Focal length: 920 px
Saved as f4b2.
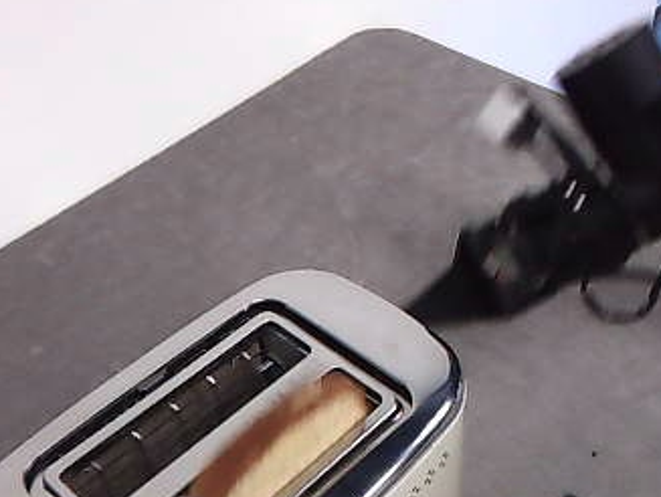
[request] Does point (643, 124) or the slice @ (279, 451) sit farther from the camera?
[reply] point (643, 124)
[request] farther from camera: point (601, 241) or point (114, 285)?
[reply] point (114, 285)
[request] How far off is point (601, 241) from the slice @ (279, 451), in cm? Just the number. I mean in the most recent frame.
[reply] 30
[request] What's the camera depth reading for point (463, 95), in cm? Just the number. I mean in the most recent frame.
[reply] 101
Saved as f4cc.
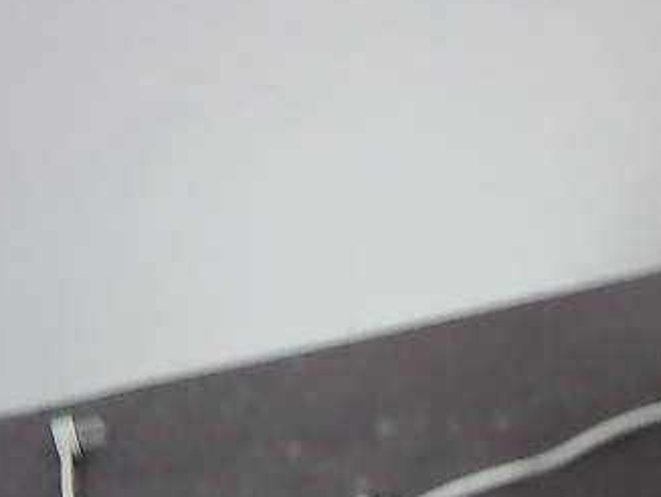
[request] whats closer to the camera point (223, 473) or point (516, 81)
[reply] point (223, 473)
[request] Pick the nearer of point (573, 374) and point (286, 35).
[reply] point (573, 374)
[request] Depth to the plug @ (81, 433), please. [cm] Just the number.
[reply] 69
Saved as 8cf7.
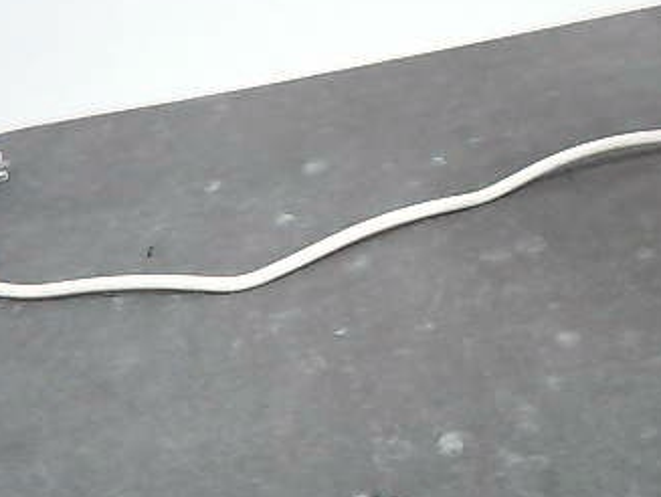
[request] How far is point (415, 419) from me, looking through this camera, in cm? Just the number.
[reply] 34
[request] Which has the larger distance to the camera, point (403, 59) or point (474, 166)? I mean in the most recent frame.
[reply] point (403, 59)
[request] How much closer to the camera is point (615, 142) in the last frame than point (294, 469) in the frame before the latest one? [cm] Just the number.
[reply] 9
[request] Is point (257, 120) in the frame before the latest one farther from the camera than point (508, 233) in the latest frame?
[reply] Yes.
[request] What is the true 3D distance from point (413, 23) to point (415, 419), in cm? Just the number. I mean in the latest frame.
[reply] 48
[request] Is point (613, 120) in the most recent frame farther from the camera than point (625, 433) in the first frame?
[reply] No.
